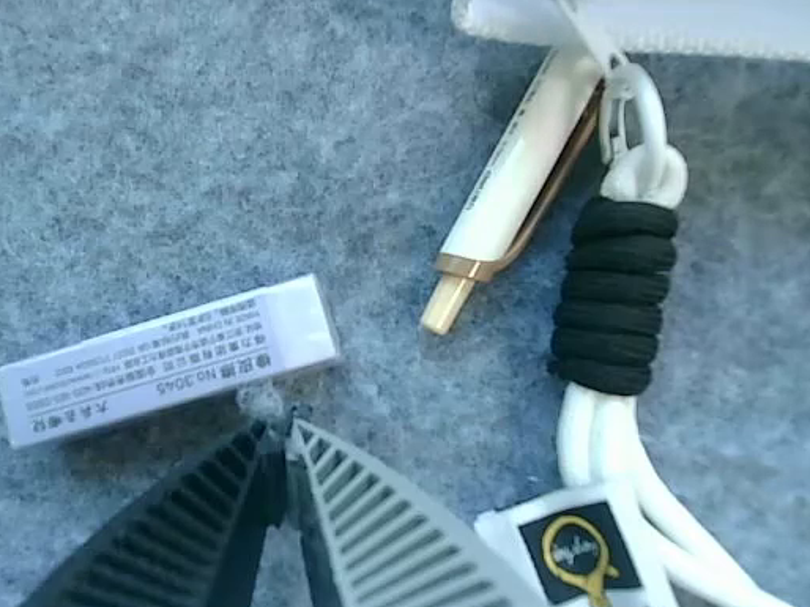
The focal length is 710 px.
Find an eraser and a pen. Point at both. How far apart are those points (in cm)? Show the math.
Eraser: at (170, 360), depth ≈ 12.3 cm
Pen: at (516, 204), depth ≈ 12.6 cm
Gap across the image ≈ 6.6 cm
Depth gap = 12.6 − 12.3 = 0.3 cm
Total distance = √(gap across the image² + depth gap²) = √(6.6² + 0.3²) = 6.6 cm
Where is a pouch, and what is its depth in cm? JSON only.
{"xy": [642, 3], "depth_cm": 10.8}
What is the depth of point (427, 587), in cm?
8.7
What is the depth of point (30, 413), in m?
0.125
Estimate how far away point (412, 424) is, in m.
0.133
